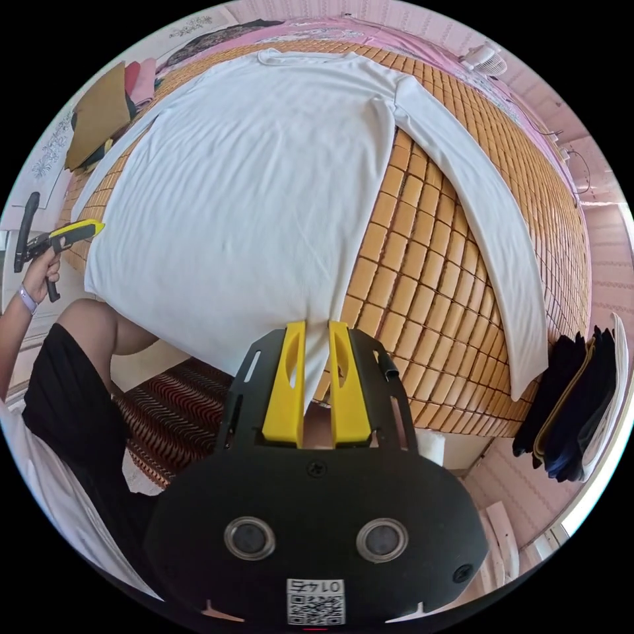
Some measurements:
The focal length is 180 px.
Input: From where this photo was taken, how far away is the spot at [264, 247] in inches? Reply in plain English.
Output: The picture puts the spot at [264, 247] at a depth of 6.8in.
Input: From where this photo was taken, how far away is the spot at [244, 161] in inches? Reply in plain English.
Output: The picture puts the spot at [244, 161] at a depth of 6.4in.
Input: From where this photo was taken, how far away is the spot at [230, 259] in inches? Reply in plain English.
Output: The picture puts the spot at [230, 259] at a depth of 6.9in.
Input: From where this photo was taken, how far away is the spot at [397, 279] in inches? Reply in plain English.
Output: The picture puts the spot at [397, 279] at a depth of 7.1in.
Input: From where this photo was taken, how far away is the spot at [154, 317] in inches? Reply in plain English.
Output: The picture puts the spot at [154, 317] at a depth of 7.4in.
